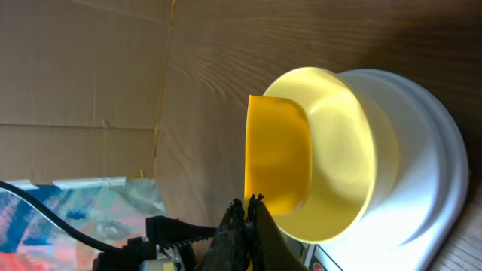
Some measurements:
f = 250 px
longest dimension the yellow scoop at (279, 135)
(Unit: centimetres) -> 5.4 cm.
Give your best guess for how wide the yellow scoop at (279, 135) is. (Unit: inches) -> 1.2 in.
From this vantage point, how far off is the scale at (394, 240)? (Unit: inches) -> 6.3 in.
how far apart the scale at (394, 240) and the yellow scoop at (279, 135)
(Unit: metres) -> 0.120 m.
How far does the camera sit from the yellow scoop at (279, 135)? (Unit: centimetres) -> 11.1 cm.
